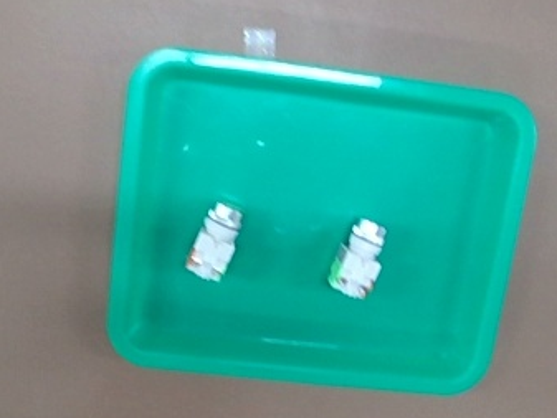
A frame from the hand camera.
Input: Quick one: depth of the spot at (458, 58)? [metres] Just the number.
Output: 0.547
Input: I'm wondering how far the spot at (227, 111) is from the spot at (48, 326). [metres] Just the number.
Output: 0.243
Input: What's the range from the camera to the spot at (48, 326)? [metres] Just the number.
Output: 0.550
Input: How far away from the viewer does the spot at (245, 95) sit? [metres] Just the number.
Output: 0.533
